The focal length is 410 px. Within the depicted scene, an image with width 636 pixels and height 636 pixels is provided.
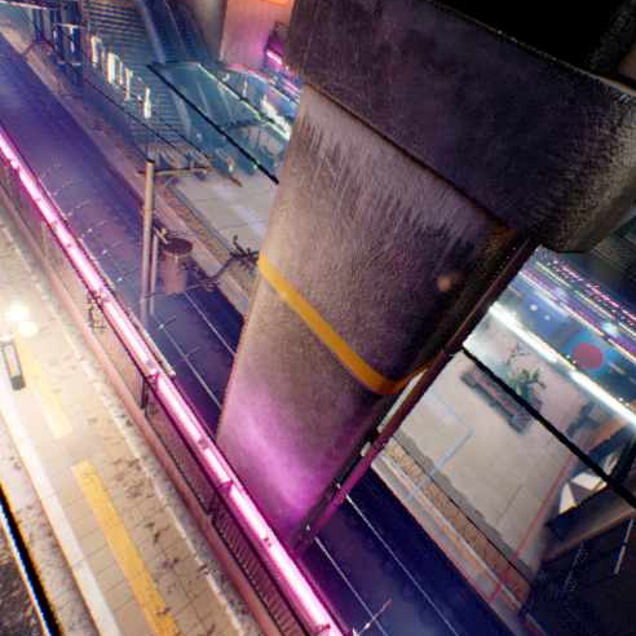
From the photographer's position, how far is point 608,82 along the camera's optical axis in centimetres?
317

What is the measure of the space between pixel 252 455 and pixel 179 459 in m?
1.90

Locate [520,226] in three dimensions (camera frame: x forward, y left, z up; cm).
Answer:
(369, -191, 86)

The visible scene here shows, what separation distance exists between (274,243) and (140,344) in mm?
5984

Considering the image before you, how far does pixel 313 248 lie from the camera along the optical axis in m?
5.97

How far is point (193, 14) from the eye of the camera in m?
33.7

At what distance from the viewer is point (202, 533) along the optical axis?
340 inches

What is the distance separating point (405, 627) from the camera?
15037mm

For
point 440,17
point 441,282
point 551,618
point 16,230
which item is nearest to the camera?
point 440,17

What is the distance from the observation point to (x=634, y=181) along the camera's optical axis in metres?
4.33

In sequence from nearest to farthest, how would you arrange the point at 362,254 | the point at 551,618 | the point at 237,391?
the point at 362,254
the point at 237,391
the point at 551,618

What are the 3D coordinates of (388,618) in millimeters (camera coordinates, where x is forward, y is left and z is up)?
(15098, -2549, -10461)

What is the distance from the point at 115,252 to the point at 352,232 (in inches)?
851

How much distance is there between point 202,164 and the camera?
91.7 ft

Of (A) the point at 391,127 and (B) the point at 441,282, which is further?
(B) the point at 441,282

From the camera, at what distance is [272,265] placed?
270 inches

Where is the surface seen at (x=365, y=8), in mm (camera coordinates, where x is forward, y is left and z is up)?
(4045, -495, 3215)

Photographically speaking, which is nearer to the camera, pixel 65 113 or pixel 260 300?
pixel 260 300

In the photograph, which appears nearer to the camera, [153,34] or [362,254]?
[362,254]

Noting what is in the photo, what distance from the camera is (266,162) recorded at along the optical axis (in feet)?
106

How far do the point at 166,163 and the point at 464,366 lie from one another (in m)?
22.8

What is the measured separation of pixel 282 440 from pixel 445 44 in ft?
24.0

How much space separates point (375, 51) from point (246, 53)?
36204mm
